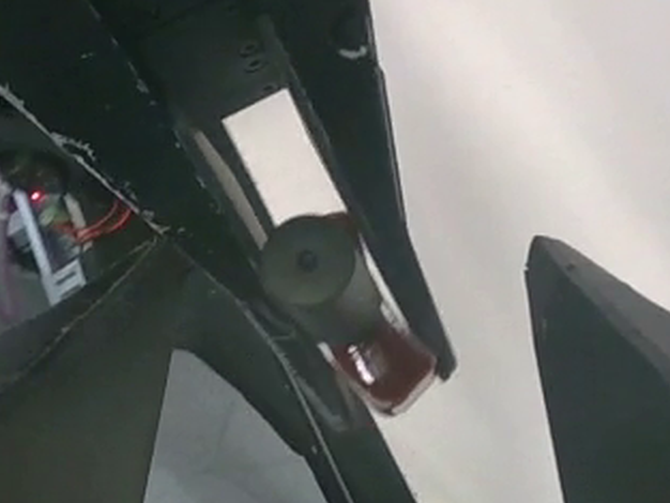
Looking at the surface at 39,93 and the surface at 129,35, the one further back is the surface at 129,35.
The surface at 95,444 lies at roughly 10.6 centimetres from the camera.
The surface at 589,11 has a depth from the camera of 51.3 centimetres.
